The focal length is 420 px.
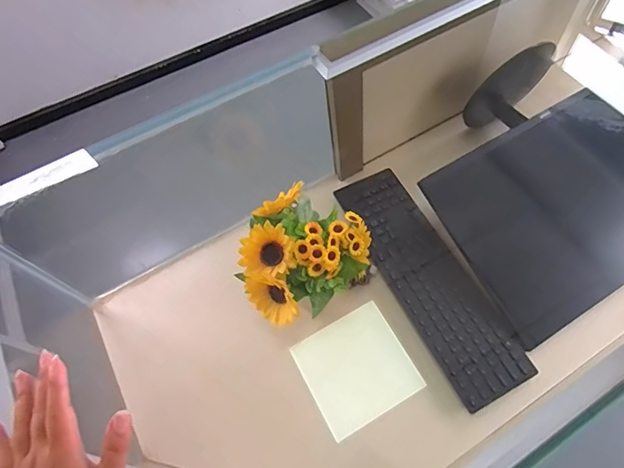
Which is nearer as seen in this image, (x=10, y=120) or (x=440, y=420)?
(x=440, y=420)

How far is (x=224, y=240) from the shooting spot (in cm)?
78.9

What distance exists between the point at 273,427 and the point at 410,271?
14.31 inches

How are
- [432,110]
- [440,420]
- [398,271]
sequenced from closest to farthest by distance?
1. [440,420]
2. [398,271]
3. [432,110]

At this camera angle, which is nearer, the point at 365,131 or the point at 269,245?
the point at 269,245

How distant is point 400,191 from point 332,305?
0.247m

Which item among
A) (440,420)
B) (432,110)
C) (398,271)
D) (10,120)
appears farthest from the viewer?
(10,120)

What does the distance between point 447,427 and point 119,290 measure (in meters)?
0.589

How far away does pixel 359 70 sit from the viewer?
63.1 centimetres

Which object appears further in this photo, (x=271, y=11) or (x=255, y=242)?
(x=271, y=11)

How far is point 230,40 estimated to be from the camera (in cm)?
211.2

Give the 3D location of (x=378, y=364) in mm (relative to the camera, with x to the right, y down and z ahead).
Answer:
(112, 217, 701)

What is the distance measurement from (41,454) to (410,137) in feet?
2.467

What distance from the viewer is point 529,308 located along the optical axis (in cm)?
64.6

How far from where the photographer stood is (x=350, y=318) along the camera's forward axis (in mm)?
728

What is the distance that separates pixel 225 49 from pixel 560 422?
2.165 metres

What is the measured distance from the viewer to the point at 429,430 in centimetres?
63.3

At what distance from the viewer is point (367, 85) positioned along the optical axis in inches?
26.42

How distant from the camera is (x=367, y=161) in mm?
838

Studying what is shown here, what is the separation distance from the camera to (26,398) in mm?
379

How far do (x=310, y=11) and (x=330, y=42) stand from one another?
1.763 meters

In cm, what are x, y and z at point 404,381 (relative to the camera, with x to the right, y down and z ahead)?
(15.0, 23.8, 67.6)

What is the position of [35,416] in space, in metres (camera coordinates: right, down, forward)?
(-0.224, 0.148, 0.364)
